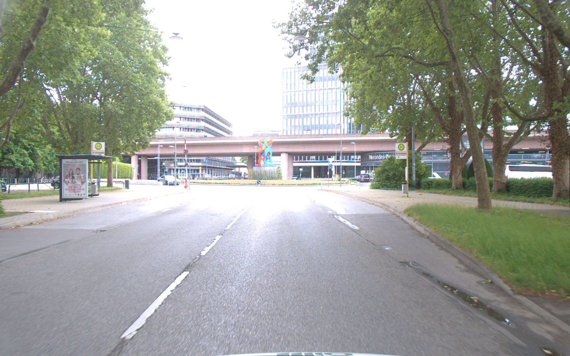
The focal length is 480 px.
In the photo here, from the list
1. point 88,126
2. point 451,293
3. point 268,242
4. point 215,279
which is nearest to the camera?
point 451,293

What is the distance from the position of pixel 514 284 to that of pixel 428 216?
7550 mm

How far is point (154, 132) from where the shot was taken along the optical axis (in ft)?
175

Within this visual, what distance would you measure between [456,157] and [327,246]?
30.2 metres

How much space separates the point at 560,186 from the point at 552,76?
216 inches

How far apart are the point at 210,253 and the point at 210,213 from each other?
1097 cm

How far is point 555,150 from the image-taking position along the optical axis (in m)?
24.8

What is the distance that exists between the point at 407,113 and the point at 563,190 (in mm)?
19651

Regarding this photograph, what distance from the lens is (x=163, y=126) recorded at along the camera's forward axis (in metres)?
54.5

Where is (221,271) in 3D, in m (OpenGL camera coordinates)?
(-1.11, -1.50, -7.78)

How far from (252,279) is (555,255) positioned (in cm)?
491

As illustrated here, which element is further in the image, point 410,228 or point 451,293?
point 410,228

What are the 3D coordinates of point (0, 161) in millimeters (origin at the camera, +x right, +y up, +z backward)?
(-18523, 847, -30670)

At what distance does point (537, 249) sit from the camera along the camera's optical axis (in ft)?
26.1

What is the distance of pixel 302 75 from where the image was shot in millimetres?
21363

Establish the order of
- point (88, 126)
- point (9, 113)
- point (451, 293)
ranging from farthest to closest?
point (88, 126) > point (9, 113) > point (451, 293)

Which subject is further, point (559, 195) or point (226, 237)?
point (559, 195)

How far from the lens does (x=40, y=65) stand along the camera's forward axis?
30882mm

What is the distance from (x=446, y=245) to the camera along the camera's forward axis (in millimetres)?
10640

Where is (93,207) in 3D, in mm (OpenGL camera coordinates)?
(-9212, -1446, -22498)

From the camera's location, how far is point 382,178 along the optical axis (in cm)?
5346

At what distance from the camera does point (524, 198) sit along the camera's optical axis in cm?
2580

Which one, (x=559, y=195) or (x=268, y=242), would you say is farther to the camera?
(x=559, y=195)
